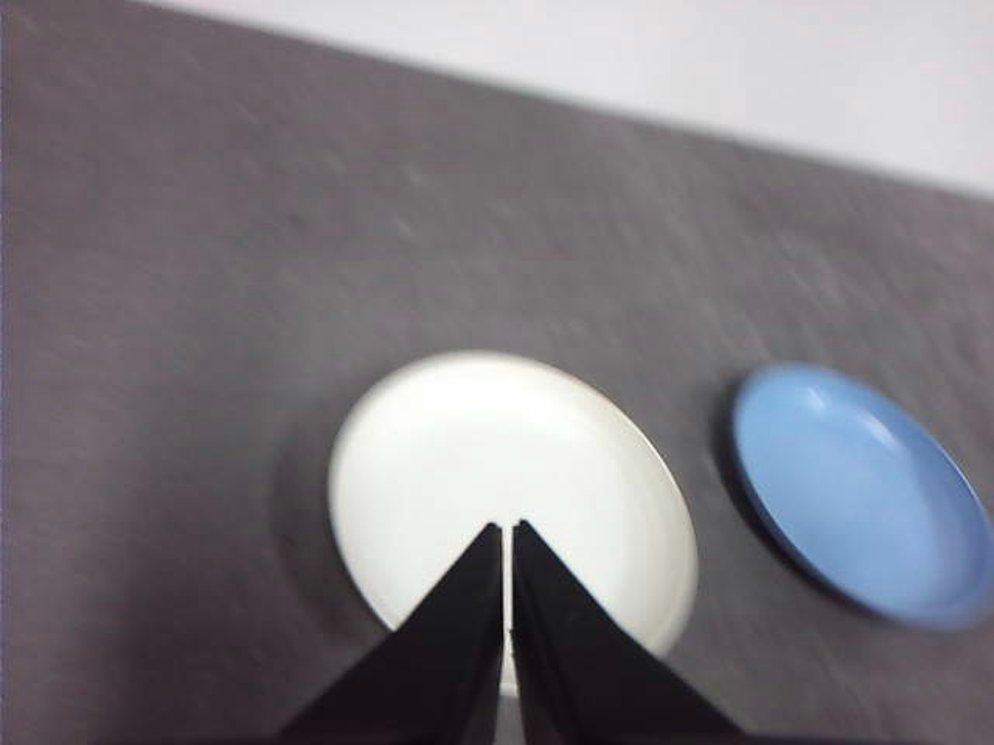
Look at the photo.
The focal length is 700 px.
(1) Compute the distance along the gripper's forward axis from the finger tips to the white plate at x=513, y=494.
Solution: 0.253 meters
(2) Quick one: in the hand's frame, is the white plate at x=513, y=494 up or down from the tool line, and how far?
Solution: 0.138 meters down
